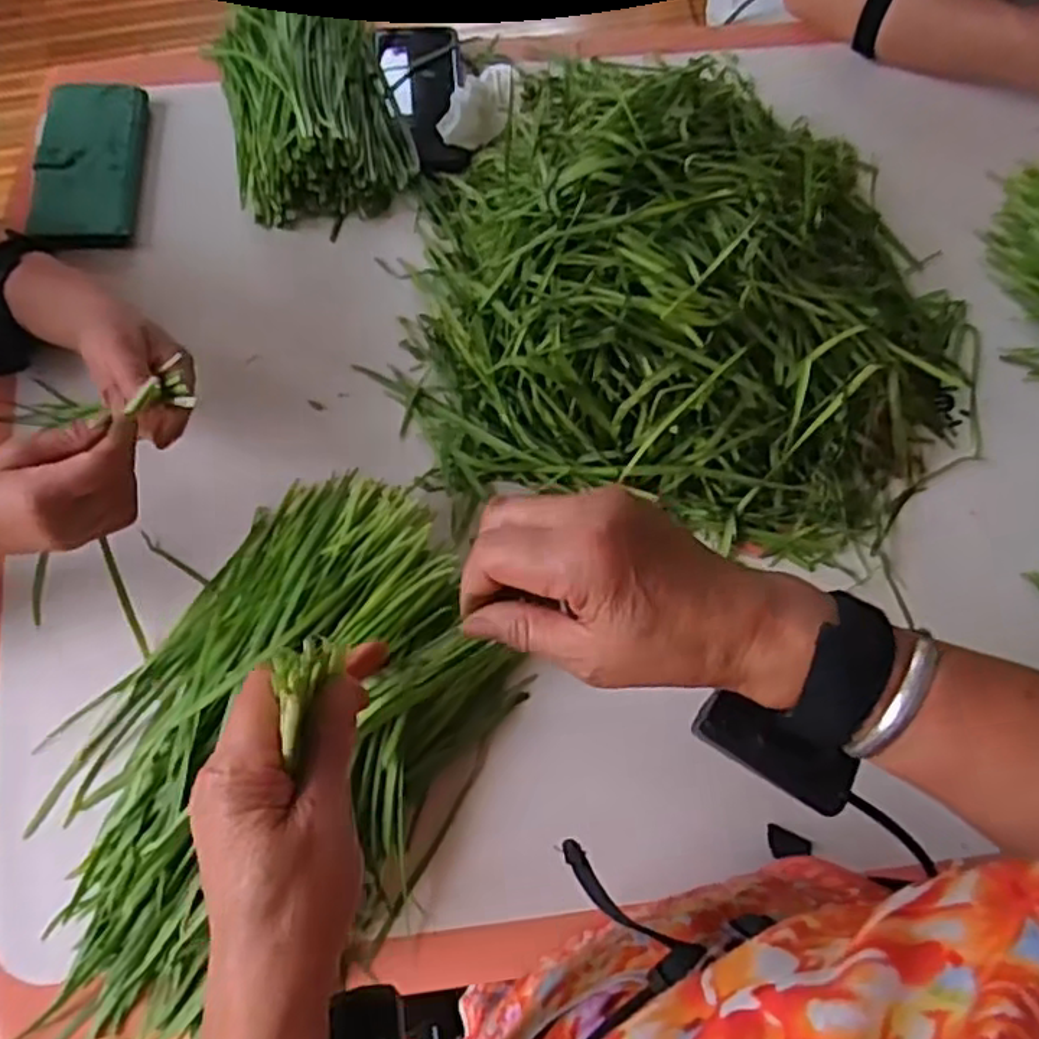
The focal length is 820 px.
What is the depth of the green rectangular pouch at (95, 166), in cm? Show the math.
Endpoints: (99, 83), (77, 249)
Physical size ≈ 14.1 cm
Size in pixels = sqrt((99 - 77)^2 + (249 - 83)^2) = 167 px
Depth = focal length * physical size / size in pixels = 820 * 14.1 / 167 = 69.2 cm
